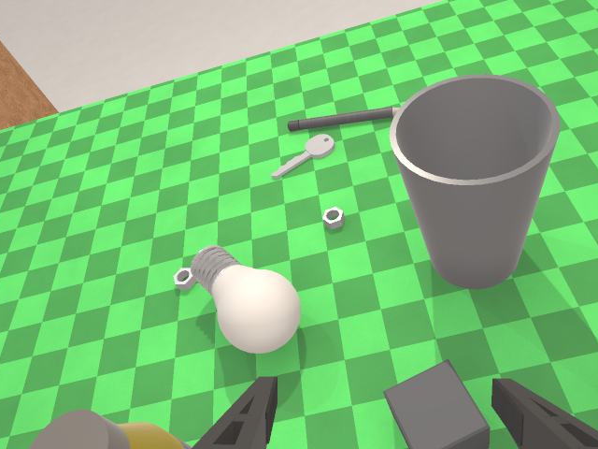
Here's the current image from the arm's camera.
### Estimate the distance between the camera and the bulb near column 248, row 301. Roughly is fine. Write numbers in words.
Twenty-six centimetres

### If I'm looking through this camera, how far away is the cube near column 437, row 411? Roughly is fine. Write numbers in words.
Twenty-one centimetres

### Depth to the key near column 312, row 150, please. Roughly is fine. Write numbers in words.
Thirty-nine centimetres

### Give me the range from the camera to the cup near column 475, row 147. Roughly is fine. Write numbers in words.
Twenty-seven centimetres

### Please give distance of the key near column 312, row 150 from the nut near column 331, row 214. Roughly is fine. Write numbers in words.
Seven centimetres

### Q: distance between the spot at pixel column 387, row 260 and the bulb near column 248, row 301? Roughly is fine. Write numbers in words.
Ten centimetres

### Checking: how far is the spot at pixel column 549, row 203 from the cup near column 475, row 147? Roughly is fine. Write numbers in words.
Seven centimetres

